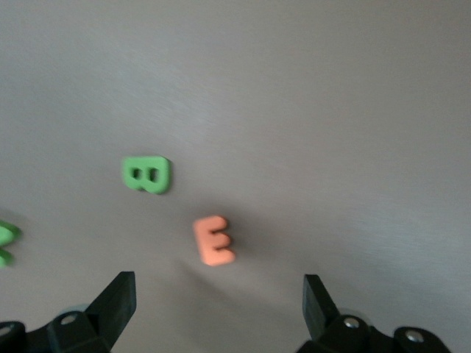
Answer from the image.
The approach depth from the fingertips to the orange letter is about 0.034 meters.
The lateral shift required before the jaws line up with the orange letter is 0.006 meters to the left.
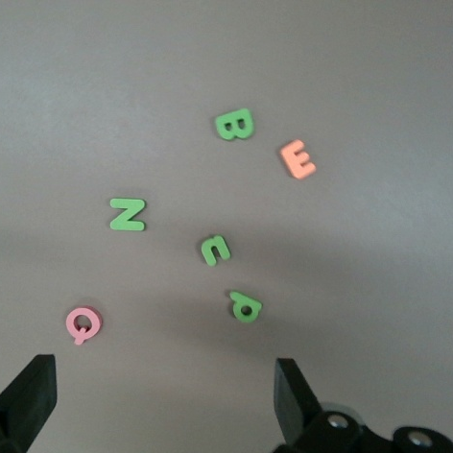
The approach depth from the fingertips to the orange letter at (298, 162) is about 0.186 meters.
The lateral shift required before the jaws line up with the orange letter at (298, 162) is 0.109 meters to the right.
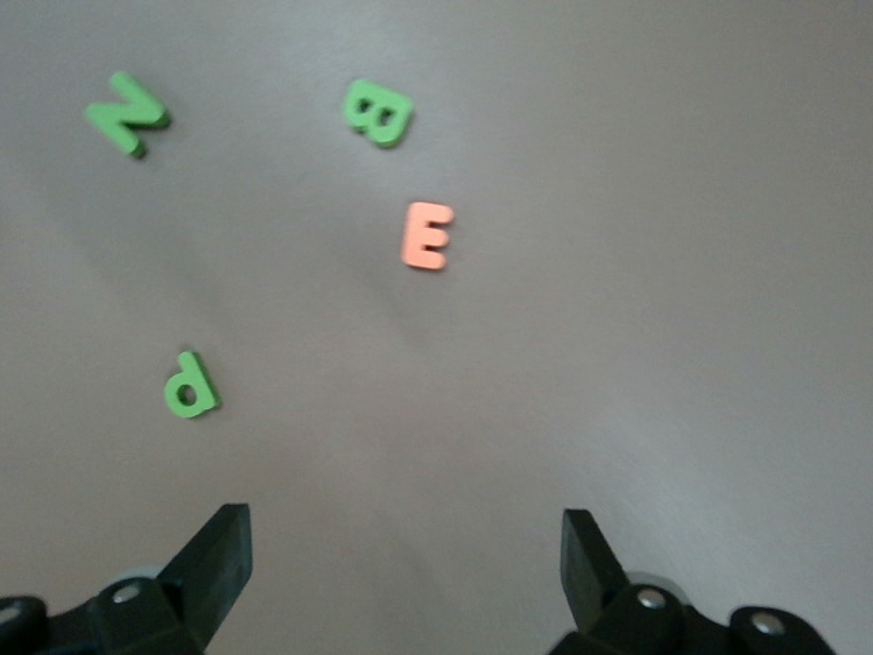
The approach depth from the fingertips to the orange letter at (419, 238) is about 0.110 meters.
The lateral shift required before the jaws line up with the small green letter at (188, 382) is 0.121 meters to the left.
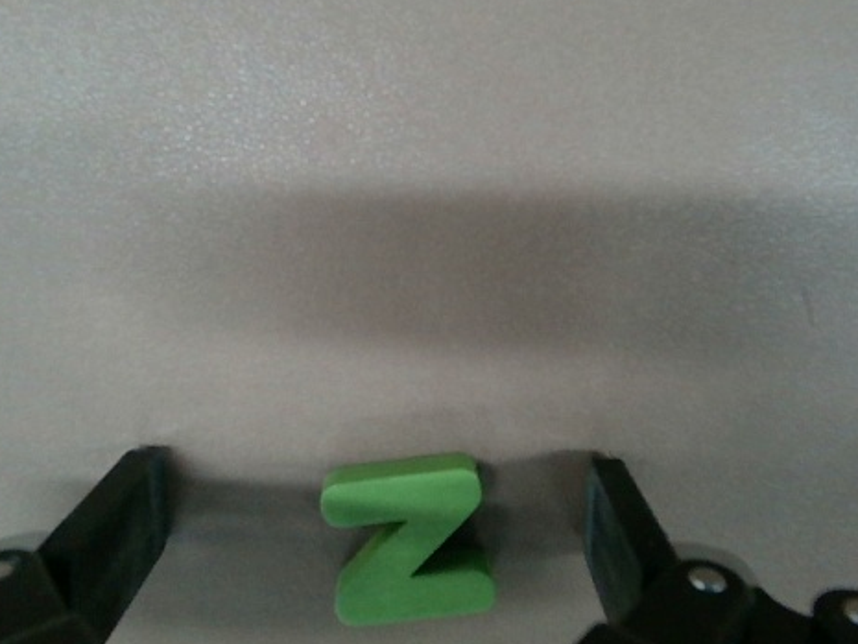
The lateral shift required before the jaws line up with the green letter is 0.007 meters to the right.
